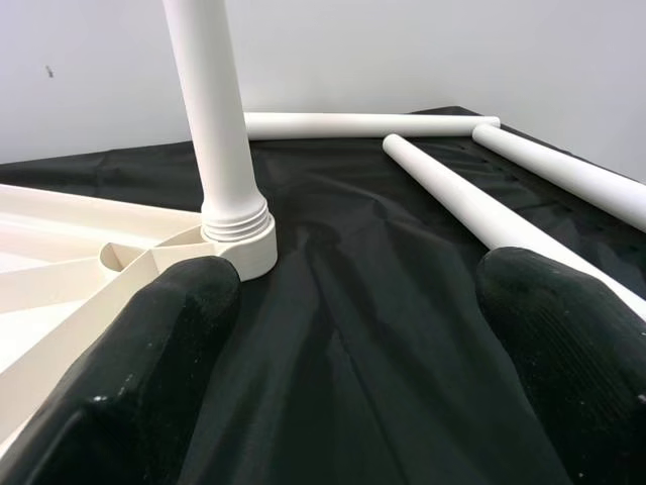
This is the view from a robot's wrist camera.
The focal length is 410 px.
How far is the socketed leg at x=217, y=130 from me, looking through this camera (m)? Use a full sentence. -> Looking through the camera, the socketed leg at x=217, y=130 is about 0.252 m away.
Who is nearer to the camera, the surface at x=186, y=415 or the surface at x=378, y=306? Use a full sentence. -> Between the surface at x=186, y=415 and the surface at x=378, y=306, the one that comes first in depth is the surface at x=186, y=415.
Measure the straight-line distance from the socketed leg at x=217, y=130 to the surface at x=414, y=288. I need it in m. Use a full sentence. -> The vector from the socketed leg at x=217, y=130 to the surface at x=414, y=288 has a length of 0.165 m.
How far into the scene is the surface at x=414, y=288, counting from the camera (m)? Use a full sentence. -> Looking through the camera, the surface at x=414, y=288 is about 0.281 m away.
Estimate the camera's range to the surface at x=317, y=191. I need it in m. Use a full sentence. -> The distance between the lens and the surface at x=317, y=191 is 0.409 m.
What distance separates the surface at x=382, y=447 from the camera (m)? Tell me briefly. -> The surface at x=382, y=447 sits 0.186 m from the camera.
Find the distance between the surface at x=357, y=367 and the camera. I need it in m. Use a full sentence. -> The estimated depth of the surface at x=357, y=367 from the camera is 0.224 m.
Distance of the surface at x=460, y=274 relative to the surface at x=317, y=191 (m)? Use a full sentence. -> Going straight from the surface at x=317, y=191 to the surface at x=460, y=274 covers 0.173 m.
